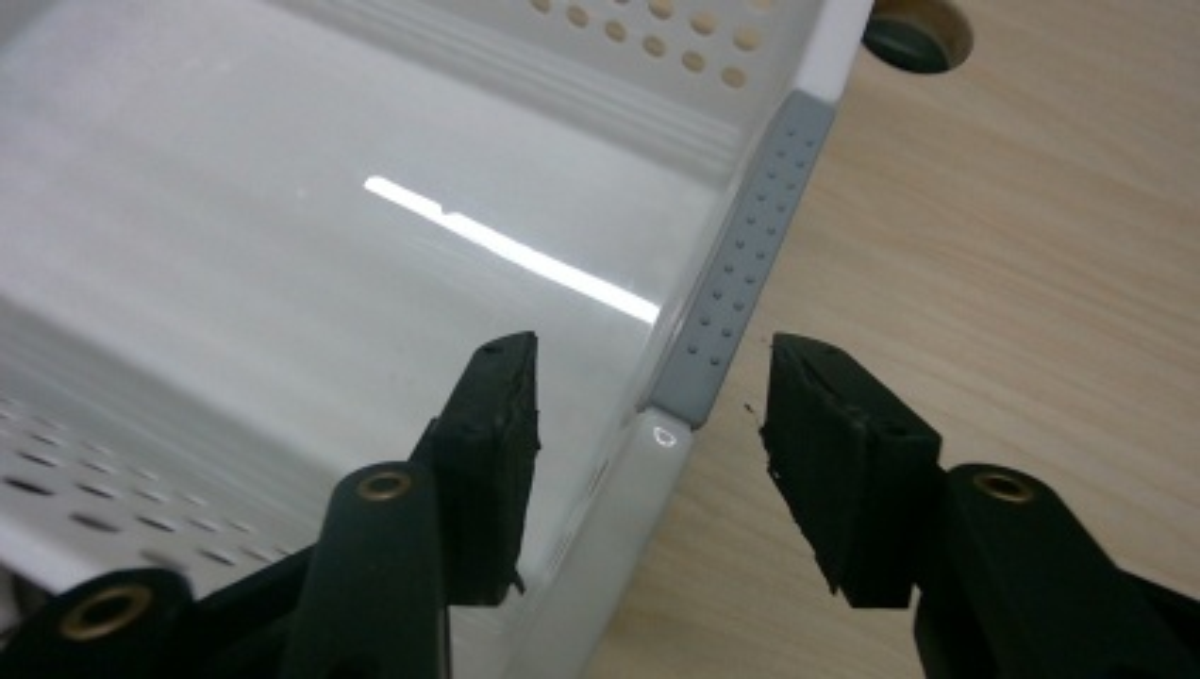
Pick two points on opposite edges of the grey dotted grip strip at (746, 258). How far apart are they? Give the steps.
Physical span ≈ 1.1 cm
Endpoints: (717, 245), (769, 268)
Span in pixels = √((769 − 717)² + (268 − 245)²) = 57 px
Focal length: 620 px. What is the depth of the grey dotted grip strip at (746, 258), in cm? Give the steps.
Depth = focal length × physical span ÷ span in pixels = 620 × 1.1 ÷ 57 = 12.0 cm
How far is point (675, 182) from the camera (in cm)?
22.2
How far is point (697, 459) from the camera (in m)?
0.186
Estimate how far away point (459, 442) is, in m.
0.073
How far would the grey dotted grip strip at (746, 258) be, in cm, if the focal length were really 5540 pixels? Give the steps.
Depth = focal length × physical span ÷ span in pixels = 5540 × 1.1 ÷ 57 = 106.9 cm
